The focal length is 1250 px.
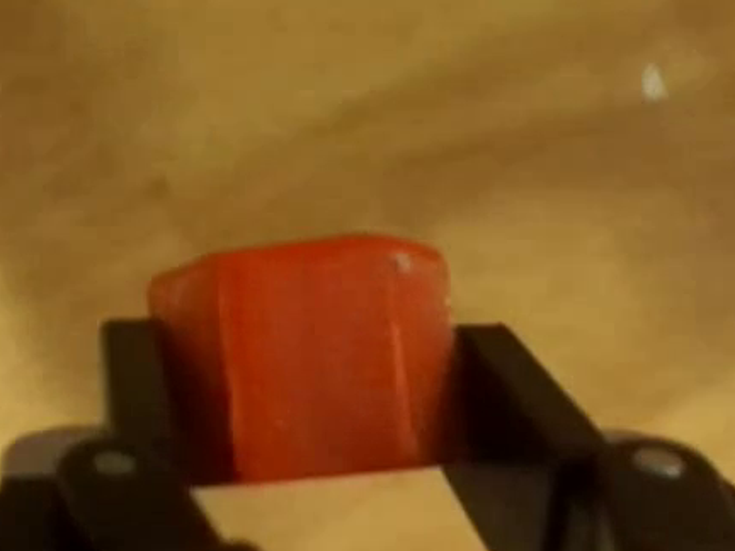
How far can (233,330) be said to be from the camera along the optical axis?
150mm

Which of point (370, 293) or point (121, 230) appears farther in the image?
point (121, 230)

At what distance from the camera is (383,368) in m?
0.153

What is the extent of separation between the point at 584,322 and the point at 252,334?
0.320ft

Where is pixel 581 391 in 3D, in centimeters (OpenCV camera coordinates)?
(3.7, 2.1, 23.7)

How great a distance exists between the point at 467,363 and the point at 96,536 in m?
0.068

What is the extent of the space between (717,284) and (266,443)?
112 millimetres

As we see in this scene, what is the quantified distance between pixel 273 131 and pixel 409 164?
24 millimetres

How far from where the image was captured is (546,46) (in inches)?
8.59

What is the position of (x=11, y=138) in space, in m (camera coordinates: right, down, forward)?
(-0.061, -0.024, 0.208)

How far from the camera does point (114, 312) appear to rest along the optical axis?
8.63 inches

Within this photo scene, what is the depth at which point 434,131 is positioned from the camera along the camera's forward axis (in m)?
0.219

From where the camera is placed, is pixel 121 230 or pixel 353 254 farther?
pixel 121 230

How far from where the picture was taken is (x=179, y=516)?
11.3 cm

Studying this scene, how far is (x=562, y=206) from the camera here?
8.91 inches

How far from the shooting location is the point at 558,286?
23.0 cm

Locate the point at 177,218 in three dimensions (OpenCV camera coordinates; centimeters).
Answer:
(-3.3, -1.0, 21.6)

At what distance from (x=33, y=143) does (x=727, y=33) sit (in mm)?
116

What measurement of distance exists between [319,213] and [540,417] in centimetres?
8.3

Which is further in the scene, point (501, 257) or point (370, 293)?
point (501, 257)

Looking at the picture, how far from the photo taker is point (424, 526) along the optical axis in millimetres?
240
